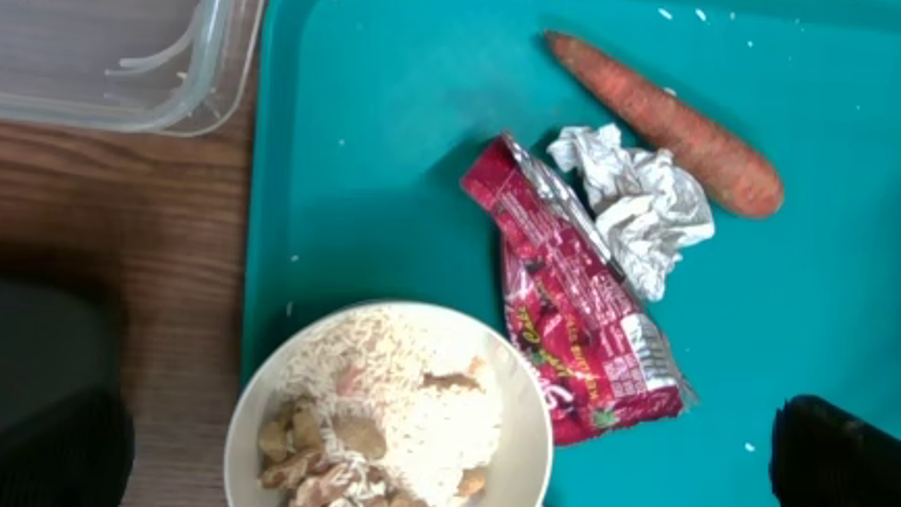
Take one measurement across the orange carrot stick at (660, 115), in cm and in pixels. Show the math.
Real size ≈ 12.1 cm
Edges: (555, 31), (777, 209)
Apparent size = sqrt((777 - 555)^2 + (209 - 31)^2) = 285 px
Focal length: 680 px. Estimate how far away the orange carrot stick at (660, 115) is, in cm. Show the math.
Distance = focal length * real size / apparent size = 680 * 12.1 / 285 = 28.9 cm
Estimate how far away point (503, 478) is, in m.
0.269
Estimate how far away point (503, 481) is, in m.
0.269
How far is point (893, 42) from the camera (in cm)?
32.0
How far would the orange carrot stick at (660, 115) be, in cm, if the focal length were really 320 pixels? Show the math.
Distance = focal length * real size / apparent size = 320 * 12.1 / 285 = 13.6 cm
